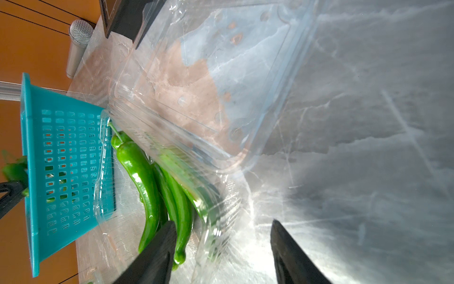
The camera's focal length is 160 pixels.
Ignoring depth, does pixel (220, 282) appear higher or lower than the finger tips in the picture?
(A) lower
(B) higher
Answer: (A) lower
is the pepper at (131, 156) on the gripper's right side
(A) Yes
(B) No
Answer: (B) No
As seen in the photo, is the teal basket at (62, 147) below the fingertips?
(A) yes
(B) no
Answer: (B) no
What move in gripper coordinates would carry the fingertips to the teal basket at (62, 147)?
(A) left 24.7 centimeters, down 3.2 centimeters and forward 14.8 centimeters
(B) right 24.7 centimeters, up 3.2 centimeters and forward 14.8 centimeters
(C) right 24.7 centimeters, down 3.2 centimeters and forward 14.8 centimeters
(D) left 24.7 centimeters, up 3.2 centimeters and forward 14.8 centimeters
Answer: (A) left 24.7 centimeters, down 3.2 centimeters and forward 14.8 centimeters
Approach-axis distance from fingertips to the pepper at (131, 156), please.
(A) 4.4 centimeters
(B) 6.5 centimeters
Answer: (B) 6.5 centimeters
